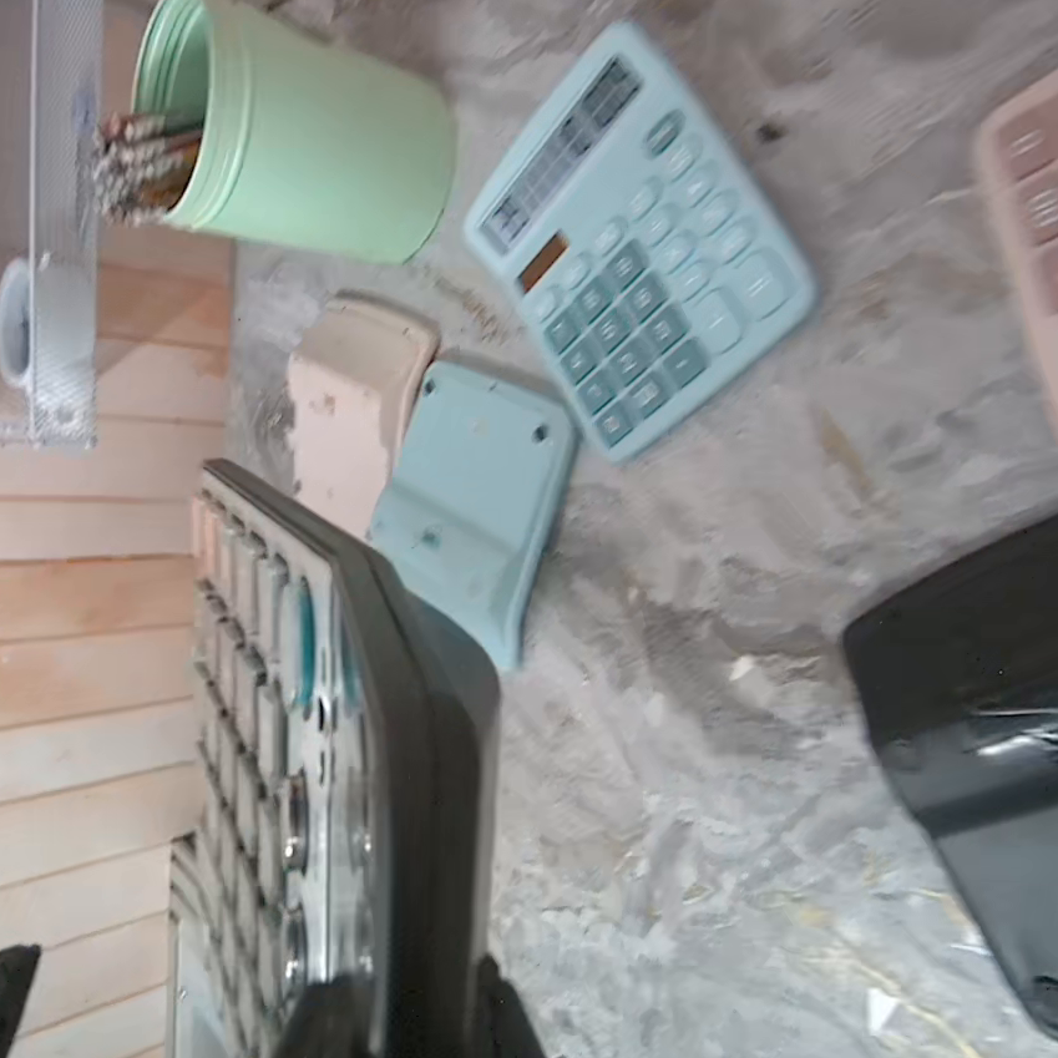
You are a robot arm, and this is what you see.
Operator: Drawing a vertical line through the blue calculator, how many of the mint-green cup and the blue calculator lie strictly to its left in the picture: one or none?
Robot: one
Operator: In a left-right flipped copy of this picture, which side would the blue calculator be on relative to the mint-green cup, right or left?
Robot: left
